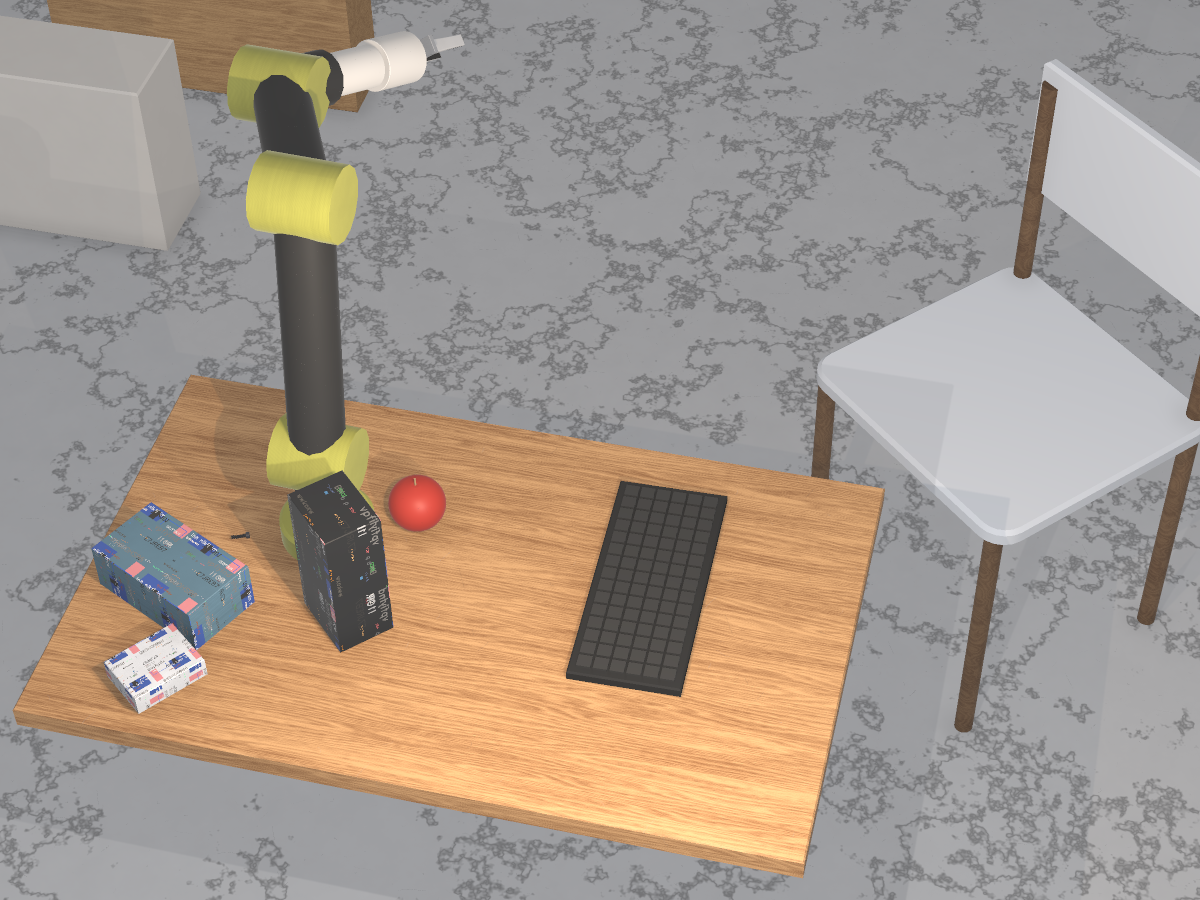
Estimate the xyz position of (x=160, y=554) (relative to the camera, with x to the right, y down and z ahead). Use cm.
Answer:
(-50.0, 11.9, 260.7)

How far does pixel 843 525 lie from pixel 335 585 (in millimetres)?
616

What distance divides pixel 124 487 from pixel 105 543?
4.284ft

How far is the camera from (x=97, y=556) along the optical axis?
2.617 m

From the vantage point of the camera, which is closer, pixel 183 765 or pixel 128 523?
pixel 128 523

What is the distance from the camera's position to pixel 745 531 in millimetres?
2705

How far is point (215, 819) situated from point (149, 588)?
36.95 inches

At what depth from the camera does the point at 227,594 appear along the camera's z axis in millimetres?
2586

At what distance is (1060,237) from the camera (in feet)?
14.200

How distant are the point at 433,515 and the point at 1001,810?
3.857 feet

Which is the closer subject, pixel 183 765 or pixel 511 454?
pixel 511 454

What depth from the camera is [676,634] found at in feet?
8.446

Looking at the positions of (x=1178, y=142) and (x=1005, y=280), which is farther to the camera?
(x=1178, y=142)

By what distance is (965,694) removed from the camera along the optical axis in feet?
11.325

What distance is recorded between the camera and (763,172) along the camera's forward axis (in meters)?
4.475

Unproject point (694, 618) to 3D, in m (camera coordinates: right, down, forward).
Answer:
(0.107, 0.191, 2.594)

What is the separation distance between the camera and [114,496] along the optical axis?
12.754 feet

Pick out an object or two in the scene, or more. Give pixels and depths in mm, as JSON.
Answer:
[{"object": "keyboard", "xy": [648, 589], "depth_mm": 2622}]
